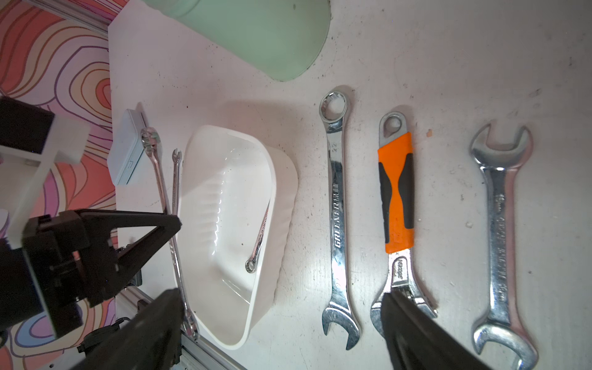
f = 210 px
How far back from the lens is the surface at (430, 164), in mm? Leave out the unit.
185

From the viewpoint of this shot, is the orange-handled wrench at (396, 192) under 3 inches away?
No.

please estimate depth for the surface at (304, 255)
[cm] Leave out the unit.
26.2

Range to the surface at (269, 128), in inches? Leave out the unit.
11.2

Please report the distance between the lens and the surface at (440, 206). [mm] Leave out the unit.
182

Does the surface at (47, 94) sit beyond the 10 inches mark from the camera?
Yes.

